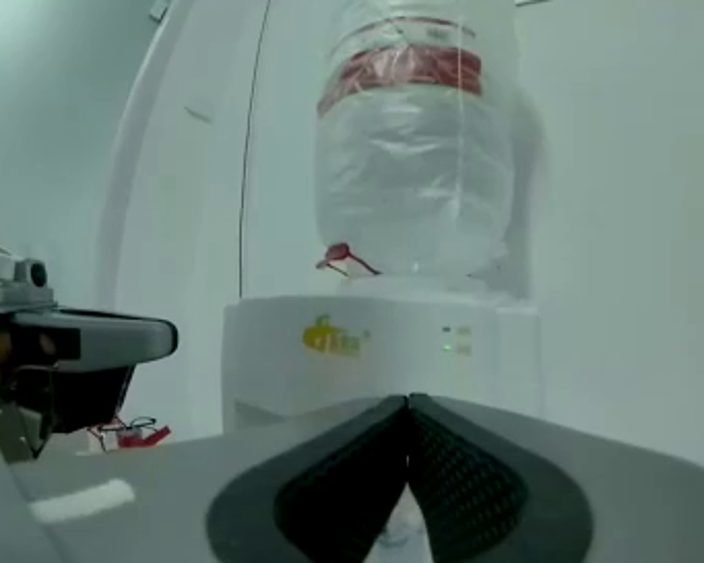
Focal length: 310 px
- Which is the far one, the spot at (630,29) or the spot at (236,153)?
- The spot at (236,153)
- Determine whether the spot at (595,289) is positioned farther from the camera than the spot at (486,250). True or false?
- True
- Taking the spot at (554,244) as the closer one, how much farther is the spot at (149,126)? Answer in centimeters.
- Roughly 40.7 cm
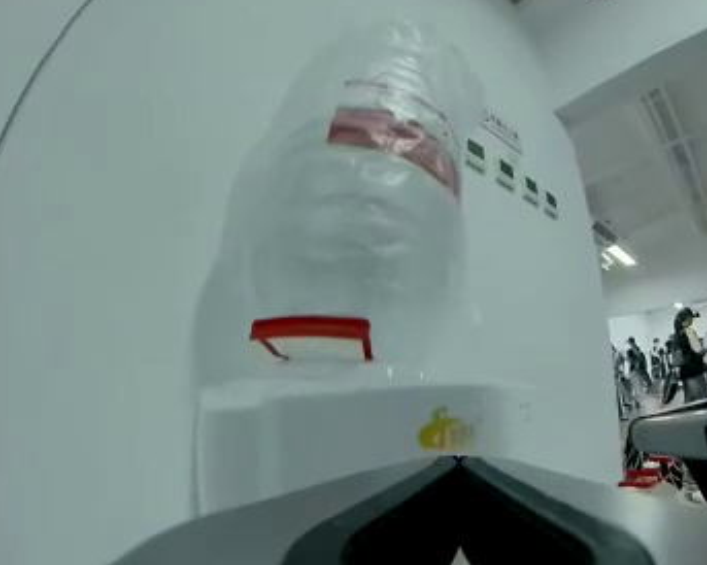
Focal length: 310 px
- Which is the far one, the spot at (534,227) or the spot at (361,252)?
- The spot at (534,227)
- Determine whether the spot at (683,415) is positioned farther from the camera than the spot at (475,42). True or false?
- False
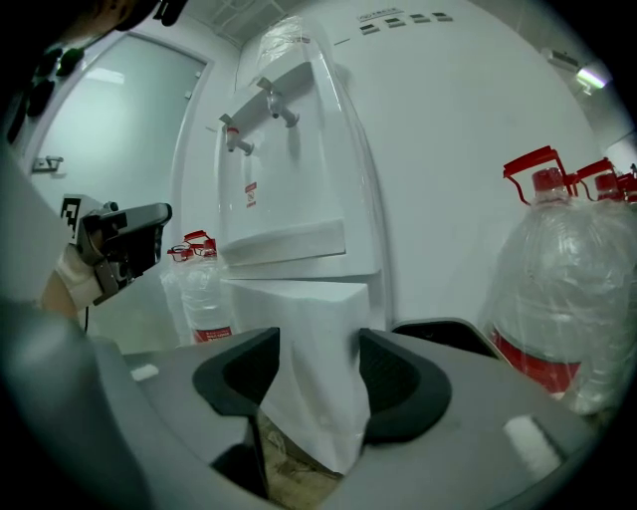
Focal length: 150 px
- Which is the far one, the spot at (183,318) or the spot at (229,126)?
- The spot at (183,318)
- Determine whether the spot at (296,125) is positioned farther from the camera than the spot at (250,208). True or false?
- False
